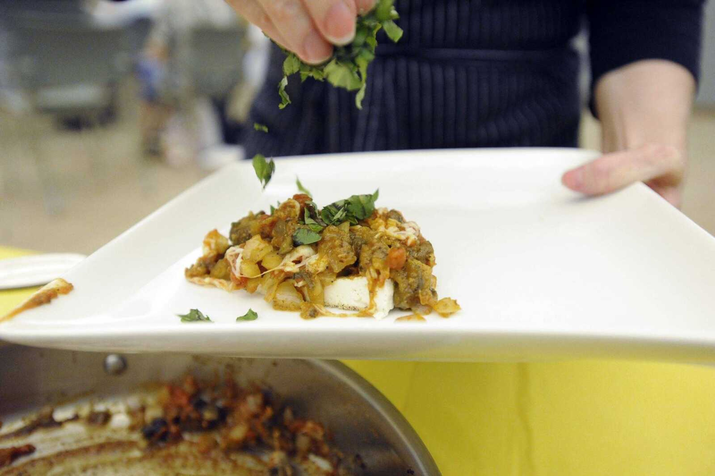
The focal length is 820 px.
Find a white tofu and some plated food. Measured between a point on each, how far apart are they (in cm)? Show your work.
White tofu: at (359, 295), depth ≈ 38.1 cm
Plated food: at (326, 260), depth ≈ 39.0 cm
Offset across the image ≈ 2.3 cm
Depth offset = 39.0 - 38.1 = 0.9 cm
Total distance = √(offset across the image² + depth offset²) = √(2.3² + 0.9²) = 2.5 cm
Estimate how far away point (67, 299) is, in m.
0.360
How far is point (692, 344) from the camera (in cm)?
30.1
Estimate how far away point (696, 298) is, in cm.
35.4
